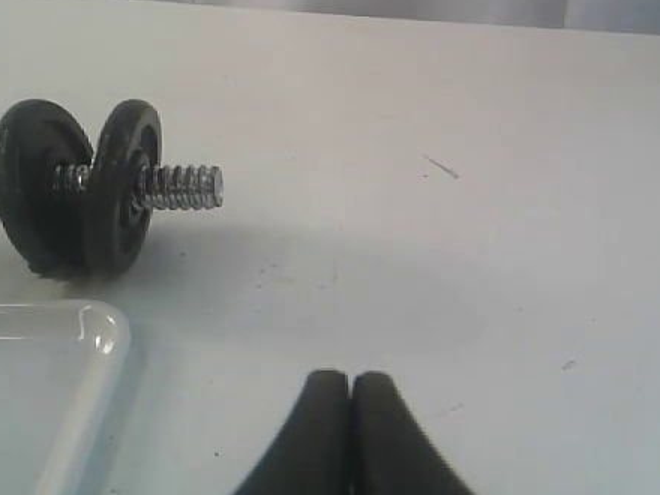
sensor-to-surface at (522, 312) distance (inches): 14.6
point-to-point distance the surface at (72, 194)–the surface at (233, 105) (inches): 8.5
lens-to-surface at (255, 320) distance (inches): 14.6
distance the surface at (375, 20) to the surface at (579, 263) (inches): 14.4
